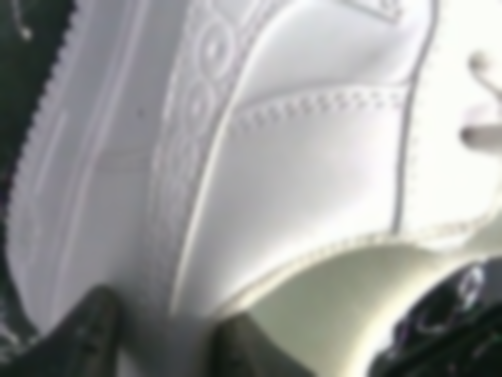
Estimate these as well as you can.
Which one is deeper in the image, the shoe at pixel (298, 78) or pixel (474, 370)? The farther one is pixel (474, 370).
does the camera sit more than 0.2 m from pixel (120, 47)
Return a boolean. False
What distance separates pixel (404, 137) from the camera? Depth: 0.12 m.
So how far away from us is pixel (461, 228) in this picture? Its depth is about 0.14 m.
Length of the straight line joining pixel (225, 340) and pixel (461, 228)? I get 0.06 m.
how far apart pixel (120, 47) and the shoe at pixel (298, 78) Around 0.04 m.
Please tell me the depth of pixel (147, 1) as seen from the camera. Approximately 0.13 m.
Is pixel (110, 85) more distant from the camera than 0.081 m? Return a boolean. True
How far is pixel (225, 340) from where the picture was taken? I'd estimate 0.11 m.
